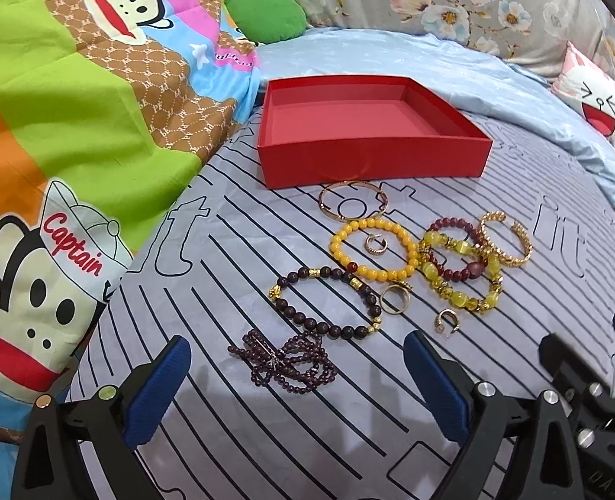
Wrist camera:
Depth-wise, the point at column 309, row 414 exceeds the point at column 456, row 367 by 52mm.
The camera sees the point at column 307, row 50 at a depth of 573mm.
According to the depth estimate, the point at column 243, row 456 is 114mm from the camera.
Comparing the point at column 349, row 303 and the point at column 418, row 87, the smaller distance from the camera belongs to the point at column 349, row 303.
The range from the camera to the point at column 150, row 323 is 169mm.
